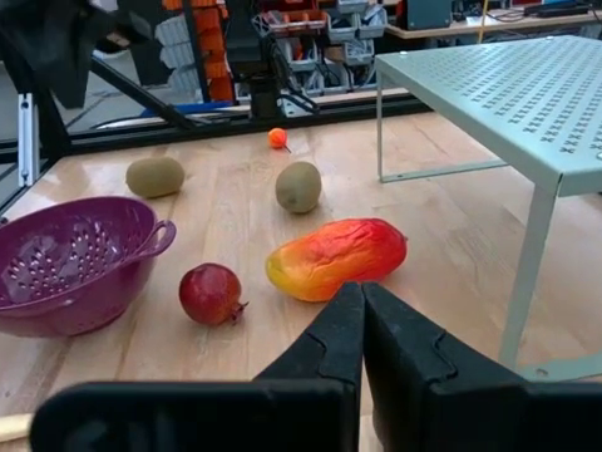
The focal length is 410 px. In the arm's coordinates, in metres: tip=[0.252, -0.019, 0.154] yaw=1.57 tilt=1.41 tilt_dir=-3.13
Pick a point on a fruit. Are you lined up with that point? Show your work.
Fruit: at (355, 250)
Where the gripper would land if lowered vertically: below the image
Gap right in the image ~ 0.008 m
Gap up in the image ~ 0.192 m
Image right, in the arm's axes = (cos(yaw), sin(yaw)) = (cos(1.57), sin(1.57)) = (0.001, 1.000)
Image up, in the arm's axes = (-sin(yaw), cos(yaw)) = (-1.000, 0.001)
Move = gap right * image right + gap up * image up = 0.008 * (0.001, 1.000) + 0.192 * (-1.000, 0.001) = (-0.192, 0.008) m
New position = tip + move = (0.252, -0.019) + (-0.192, 0.008) = (0.060, -0.011) m
Length of the move = sqrt((-0.192)**2 + 0.008**2) = 0.192 m
Lined up (within 0.02 m)? 0.192 >= 0.02, so no
